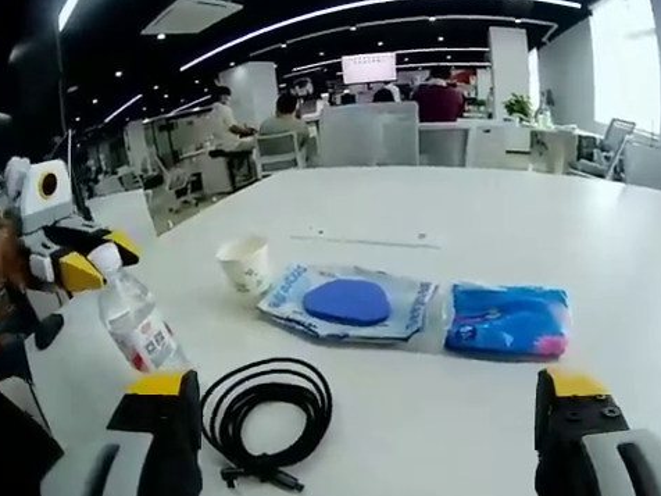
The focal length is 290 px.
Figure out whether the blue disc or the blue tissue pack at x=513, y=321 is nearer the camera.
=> the blue tissue pack
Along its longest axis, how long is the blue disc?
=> 4.4 in
